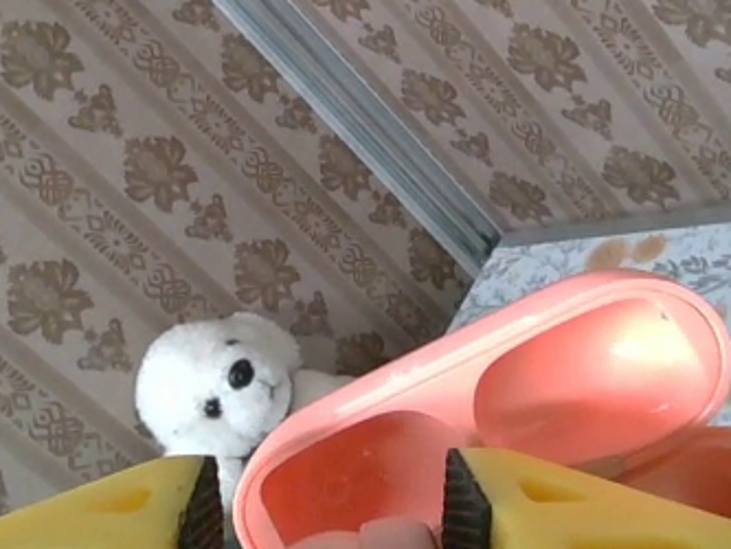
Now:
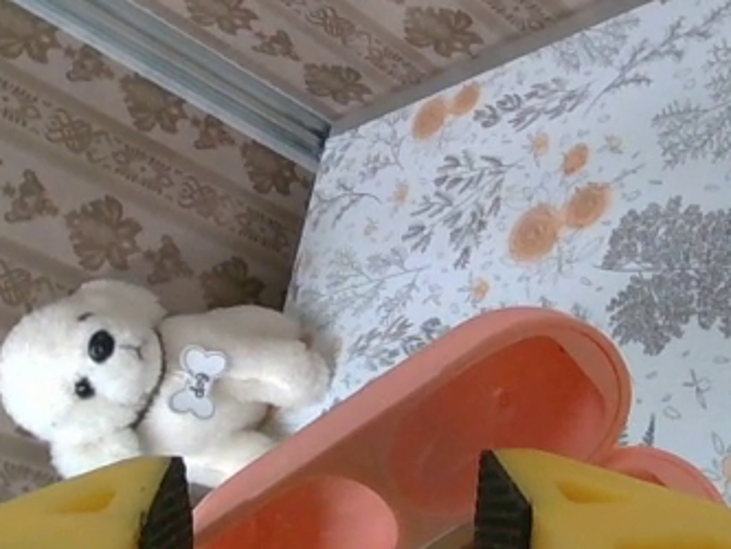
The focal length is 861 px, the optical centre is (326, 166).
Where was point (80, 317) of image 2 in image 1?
[228, 341]
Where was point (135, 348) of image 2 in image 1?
[270, 385]
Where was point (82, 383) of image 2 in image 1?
[213, 402]
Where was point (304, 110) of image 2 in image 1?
[479, 214]
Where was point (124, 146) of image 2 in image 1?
[306, 198]
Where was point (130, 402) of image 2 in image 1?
[248, 436]
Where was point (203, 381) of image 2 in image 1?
hidden
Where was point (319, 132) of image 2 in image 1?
[488, 239]
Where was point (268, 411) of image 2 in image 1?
hidden
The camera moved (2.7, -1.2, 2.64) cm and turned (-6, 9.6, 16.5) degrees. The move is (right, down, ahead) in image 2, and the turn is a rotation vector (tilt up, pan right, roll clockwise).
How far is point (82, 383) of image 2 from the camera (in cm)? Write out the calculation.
In image 1: (213, 402)
Lens distortion: small
With the camera's turn undone = (213, 402) rotated by (6, -9.6, -16.5) degrees = (129, 357)
Disparity in x = 129 − 82 = 47 px
Pixels from centre = 129 − 326 = -197 px
Depth = (focal length × move right − pixels from centre × move ahead) ÷ disparity = (861 × 2.7 − (-197) × 2.64) ÷ 47 = (2324.7 − (-520.08)) ÷ 47 = 2844.78 ÷ 47 = 60.5 cm
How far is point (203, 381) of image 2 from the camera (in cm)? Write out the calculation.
In image 1: hidden, so can't triangulate
Depth by eye ≈ 62.5 cm
